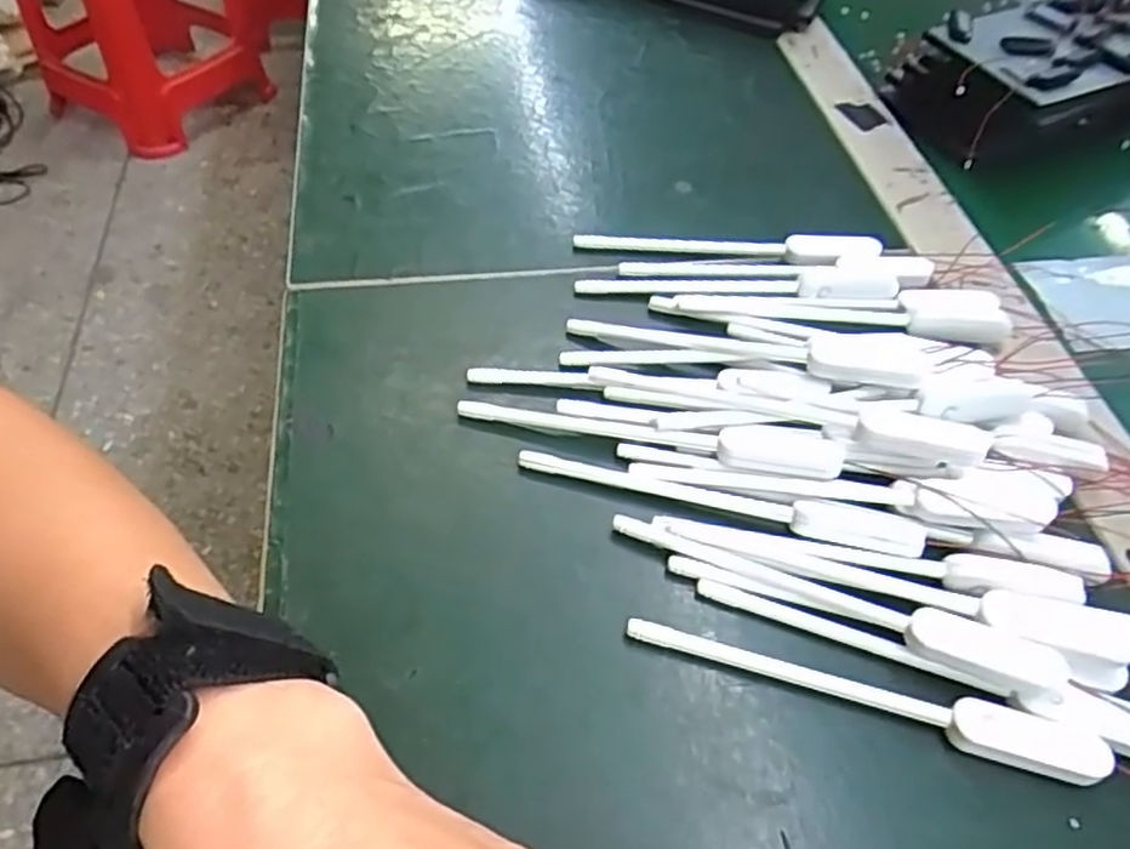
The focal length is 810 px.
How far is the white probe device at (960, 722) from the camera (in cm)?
25.3
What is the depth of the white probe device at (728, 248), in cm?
37.9
